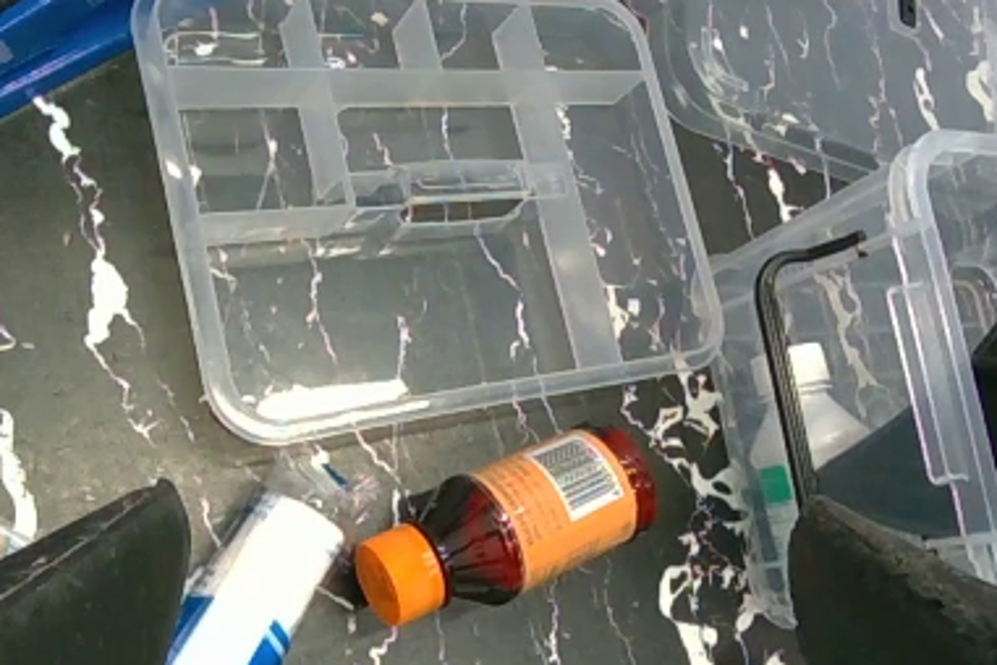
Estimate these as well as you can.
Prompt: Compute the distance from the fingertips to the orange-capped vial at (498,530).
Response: 170 mm

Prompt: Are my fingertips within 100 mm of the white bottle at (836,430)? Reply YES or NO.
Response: NO

